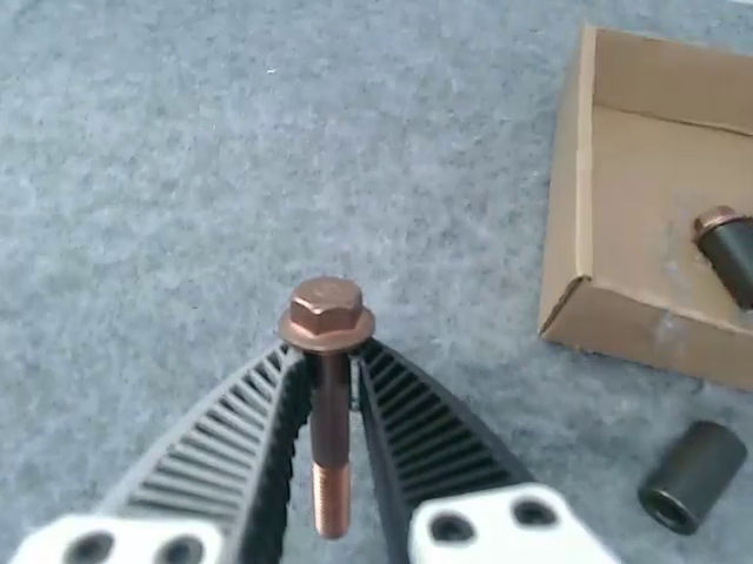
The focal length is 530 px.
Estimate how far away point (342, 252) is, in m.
0.210
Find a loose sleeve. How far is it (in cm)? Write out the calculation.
Pixel: (694, 476)
Endpoints: (658, 522), (724, 426)
Size in the image = √((724 - 658)² + (522 - 426)²) = 116 px
Actual size ≈ 3.6 cm
Distance from the camera = focal length · actual size / size in the image = 530 · 3.6 / 116 = 16.4 cm
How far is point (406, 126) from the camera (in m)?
0.256
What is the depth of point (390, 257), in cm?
21.0
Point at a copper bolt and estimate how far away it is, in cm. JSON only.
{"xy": [326, 389], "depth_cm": 11.4}
